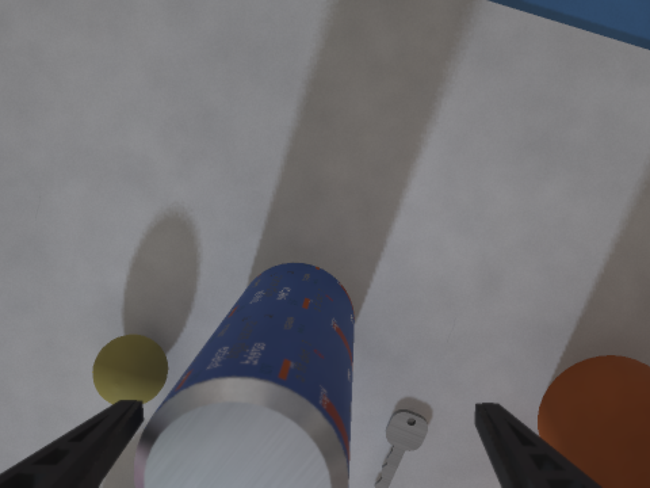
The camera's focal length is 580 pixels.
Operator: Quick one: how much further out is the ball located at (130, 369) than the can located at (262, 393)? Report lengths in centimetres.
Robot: With the can located at (262, 393) set to zero depth, the ball located at (130, 369) sits at 11.2 centimetres.
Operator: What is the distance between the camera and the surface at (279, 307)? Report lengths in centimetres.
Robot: The z-distance from the camera to the surface at (279, 307) is 19.5 centimetres.
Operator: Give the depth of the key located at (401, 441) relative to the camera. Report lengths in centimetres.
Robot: The estimated depth of the key located at (401, 441) from the camera is 27.6 centimetres.
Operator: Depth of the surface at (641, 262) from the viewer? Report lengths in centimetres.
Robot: Judging by eye, the surface at (641, 262) is 25.6 centimetres from the camera.
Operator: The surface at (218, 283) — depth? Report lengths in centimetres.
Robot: Seen from the camera, the surface at (218, 283) lies at a depth of 27.0 centimetres.
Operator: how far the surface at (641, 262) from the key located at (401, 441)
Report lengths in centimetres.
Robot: The direct distance between the surface at (641, 262) and the key located at (401, 441) works out to 13.6 centimetres.
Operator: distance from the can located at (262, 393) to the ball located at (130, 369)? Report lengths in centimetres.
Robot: The distance from the can located at (262, 393) to the ball located at (130, 369) is 13.2 centimetres.
